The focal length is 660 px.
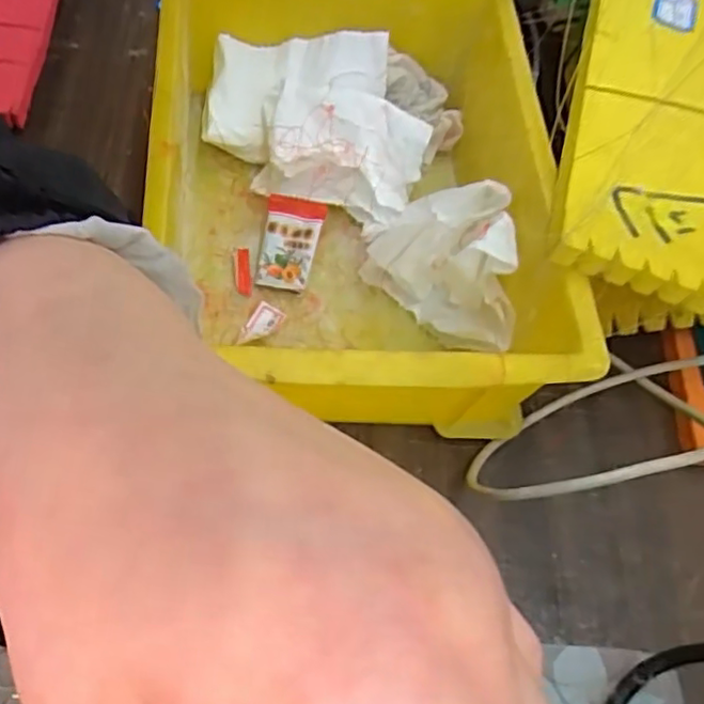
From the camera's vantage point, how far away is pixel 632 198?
305 mm

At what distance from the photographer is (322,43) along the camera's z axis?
0.395 metres

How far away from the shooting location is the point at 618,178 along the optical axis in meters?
0.309

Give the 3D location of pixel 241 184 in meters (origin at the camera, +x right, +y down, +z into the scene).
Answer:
(-0.066, -0.093, 0.374)

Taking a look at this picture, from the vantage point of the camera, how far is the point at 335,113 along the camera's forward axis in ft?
1.178

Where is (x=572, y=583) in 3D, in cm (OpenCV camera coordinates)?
(9.1, 10.2, 29.9)

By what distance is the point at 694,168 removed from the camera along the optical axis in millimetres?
321

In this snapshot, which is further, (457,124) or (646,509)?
(457,124)

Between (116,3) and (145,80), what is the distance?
0.196 feet

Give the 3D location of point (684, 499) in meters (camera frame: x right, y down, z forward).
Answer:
(0.146, 0.070, 0.333)

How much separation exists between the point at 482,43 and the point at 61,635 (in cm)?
38.5

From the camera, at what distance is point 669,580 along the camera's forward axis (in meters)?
0.311

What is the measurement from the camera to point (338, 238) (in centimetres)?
36.6

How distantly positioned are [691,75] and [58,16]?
0.361 metres

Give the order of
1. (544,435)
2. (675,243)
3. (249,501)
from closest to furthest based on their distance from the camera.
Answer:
(249,501) → (675,243) → (544,435)

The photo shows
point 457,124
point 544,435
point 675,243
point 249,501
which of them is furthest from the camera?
point 457,124

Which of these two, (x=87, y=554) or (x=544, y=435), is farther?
(x=544, y=435)

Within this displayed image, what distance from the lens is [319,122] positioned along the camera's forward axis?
0.357 m

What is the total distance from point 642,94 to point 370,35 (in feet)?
0.480

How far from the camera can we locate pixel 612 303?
1.196 feet

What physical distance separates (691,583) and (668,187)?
16.9 centimetres

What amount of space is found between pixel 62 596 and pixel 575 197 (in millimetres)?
269
